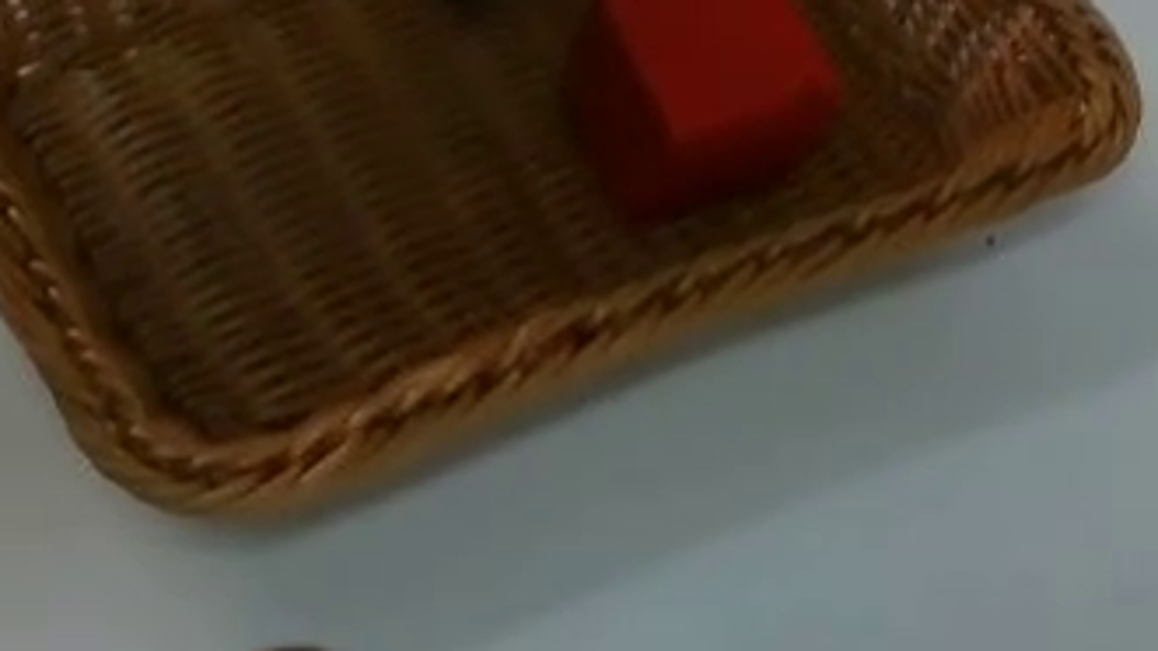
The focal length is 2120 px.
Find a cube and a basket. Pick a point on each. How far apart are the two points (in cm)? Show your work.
Cube: at (704, 78), depth ~ 53.8 cm
Basket: at (176, 435), depth ~ 47.2 cm
Difference in the image plane ~ 15.2 cm
Depth difference = 53.8 - 47.2 = 6.6 cm
Distance = sqrt(difference in the image plane**2 + depth difference**2) = sqrt(15.2**2 + 6.6**2) = 16.6 cm
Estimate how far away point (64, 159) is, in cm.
56.5
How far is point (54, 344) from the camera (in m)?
0.477
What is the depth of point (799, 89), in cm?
54.1
